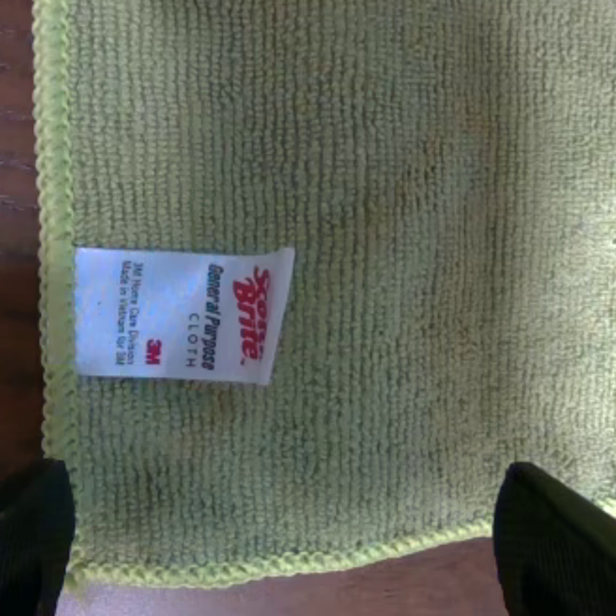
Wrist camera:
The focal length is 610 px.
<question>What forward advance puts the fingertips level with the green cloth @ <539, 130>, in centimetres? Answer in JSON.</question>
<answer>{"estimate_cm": 5}</answer>
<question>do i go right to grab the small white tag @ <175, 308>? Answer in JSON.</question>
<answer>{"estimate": false}</answer>
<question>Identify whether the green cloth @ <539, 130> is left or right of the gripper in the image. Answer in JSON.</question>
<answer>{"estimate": "right"}</answer>
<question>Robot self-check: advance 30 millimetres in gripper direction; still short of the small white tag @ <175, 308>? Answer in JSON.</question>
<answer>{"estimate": false}</answer>
